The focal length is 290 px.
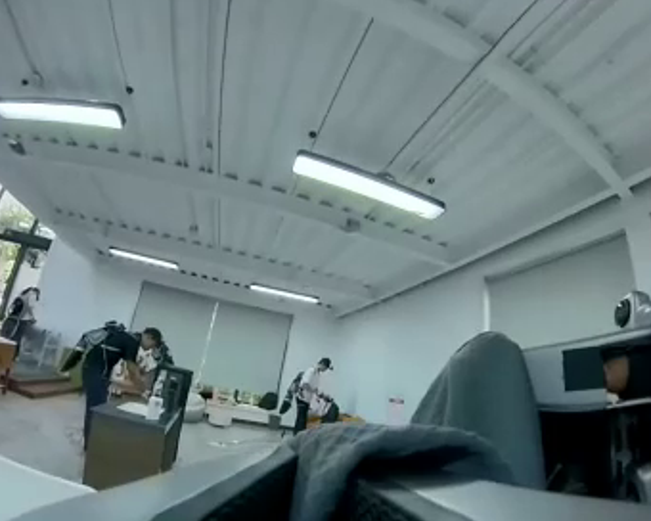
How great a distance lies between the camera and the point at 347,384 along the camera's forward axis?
4.85 metres

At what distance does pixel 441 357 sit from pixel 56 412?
5116 mm

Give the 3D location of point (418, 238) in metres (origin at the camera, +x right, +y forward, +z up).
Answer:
(1.046, 3.241, 0.259)

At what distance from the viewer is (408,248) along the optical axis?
315.9 centimetres

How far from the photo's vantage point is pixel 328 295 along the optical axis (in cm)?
492.2

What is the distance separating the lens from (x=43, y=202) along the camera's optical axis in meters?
3.25

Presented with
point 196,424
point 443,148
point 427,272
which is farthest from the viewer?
point 196,424

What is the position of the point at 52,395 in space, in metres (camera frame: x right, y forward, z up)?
(-4.437, 3.223, -2.067)

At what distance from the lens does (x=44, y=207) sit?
331.5 cm

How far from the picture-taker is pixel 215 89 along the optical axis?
1822 mm

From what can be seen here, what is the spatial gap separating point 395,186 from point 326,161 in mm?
521

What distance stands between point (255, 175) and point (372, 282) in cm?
278.4

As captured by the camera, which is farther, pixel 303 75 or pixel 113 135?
pixel 113 135

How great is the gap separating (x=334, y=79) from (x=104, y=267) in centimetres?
490.8

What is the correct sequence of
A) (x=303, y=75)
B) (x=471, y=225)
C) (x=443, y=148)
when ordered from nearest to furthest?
(x=303, y=75) < (x=443, y=148) < (x=471, y=225)

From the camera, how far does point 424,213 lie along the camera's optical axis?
7.415 ft

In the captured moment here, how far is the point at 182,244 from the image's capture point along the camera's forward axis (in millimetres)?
4188

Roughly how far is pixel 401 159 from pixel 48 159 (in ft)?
11.05

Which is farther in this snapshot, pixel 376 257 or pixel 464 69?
pixel 376 257

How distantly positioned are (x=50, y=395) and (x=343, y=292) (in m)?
5.20

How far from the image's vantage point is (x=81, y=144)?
2323 millimetres

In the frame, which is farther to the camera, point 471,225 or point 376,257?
point 376,257

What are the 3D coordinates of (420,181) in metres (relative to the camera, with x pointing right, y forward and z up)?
(0.813, 2.453, 0.691)
